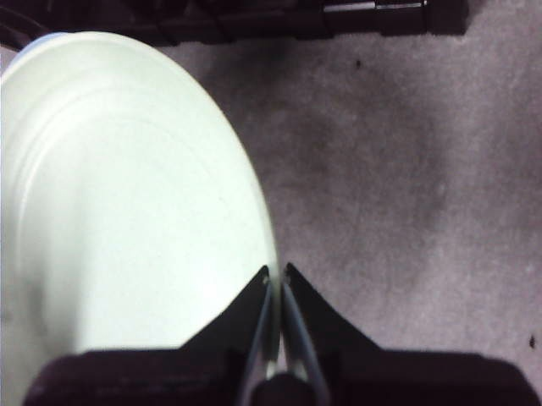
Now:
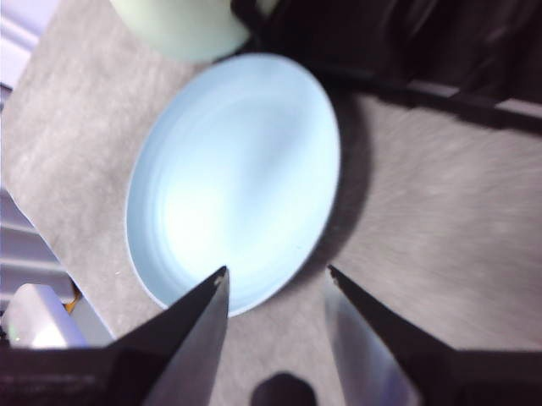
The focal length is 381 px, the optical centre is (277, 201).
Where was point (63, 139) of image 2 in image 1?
out of view
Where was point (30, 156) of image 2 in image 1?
out of view
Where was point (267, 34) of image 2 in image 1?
[48, 16]
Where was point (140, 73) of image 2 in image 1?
out of view
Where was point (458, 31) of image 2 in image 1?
out of view
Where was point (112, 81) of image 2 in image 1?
out of view
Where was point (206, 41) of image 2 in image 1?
out of view
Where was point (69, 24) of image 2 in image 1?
out of view
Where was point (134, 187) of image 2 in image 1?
out of view
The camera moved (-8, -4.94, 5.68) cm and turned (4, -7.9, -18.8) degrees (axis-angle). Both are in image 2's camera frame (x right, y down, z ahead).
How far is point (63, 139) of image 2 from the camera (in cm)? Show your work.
In image 1: out of view, so can't triangulate
Estimated depth ≈ 49.5 cm
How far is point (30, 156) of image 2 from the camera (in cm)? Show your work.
In image 1: out of view, so can't triangulate
Estimated depth ≈ 53.9 cm
